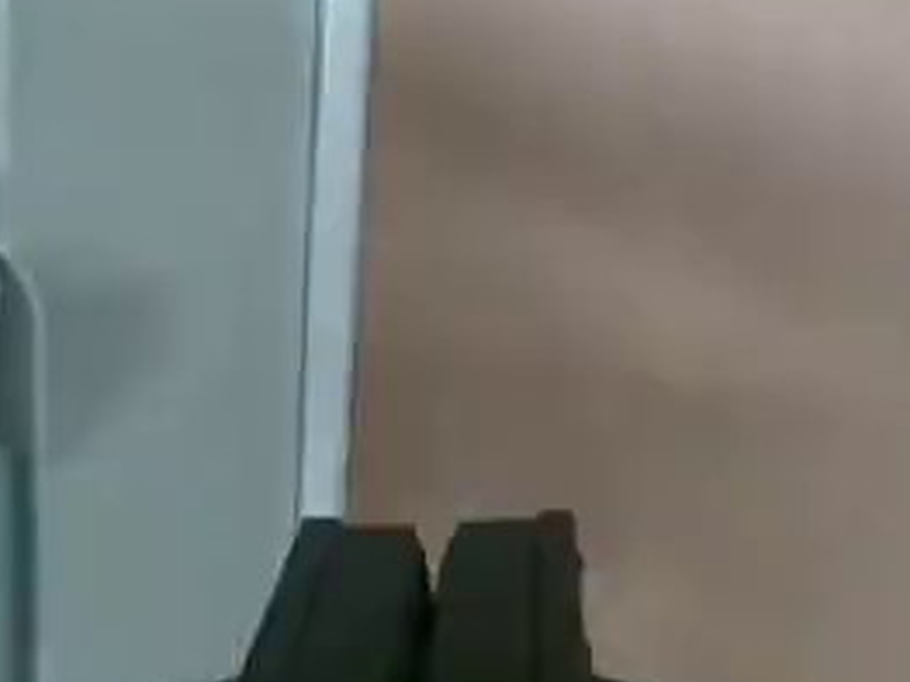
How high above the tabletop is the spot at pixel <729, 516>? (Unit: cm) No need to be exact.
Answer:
Its height is 0 cm.
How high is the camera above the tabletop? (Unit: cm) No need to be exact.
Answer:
The camera is at 33 cm.
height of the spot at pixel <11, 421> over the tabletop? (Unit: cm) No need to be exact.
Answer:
It's 16 cm up.
